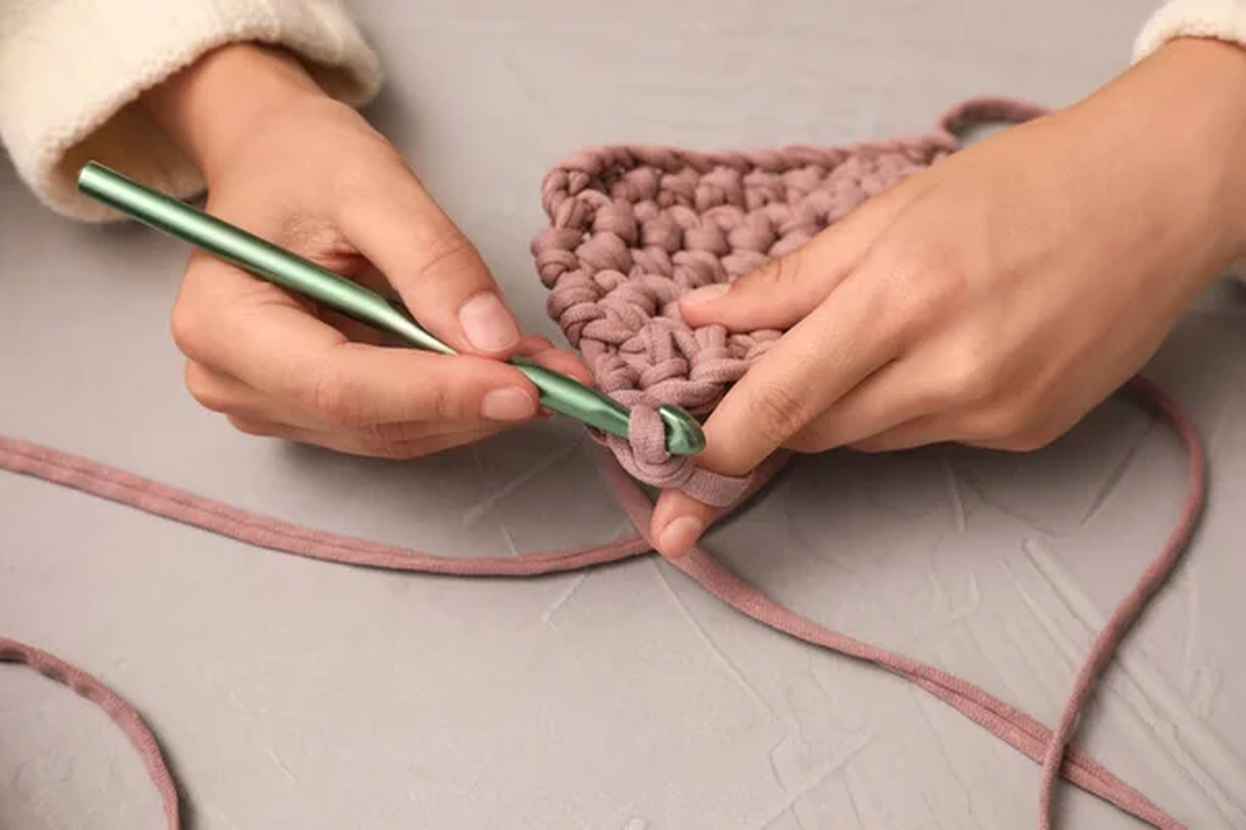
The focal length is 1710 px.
From the image, estimate how long the crochet hook near <358, 299> really is. In mm, please.
=> 150 millimeters
depth of the crochet hook near <358, 299>
In mm, please.
=> 376 millimeters
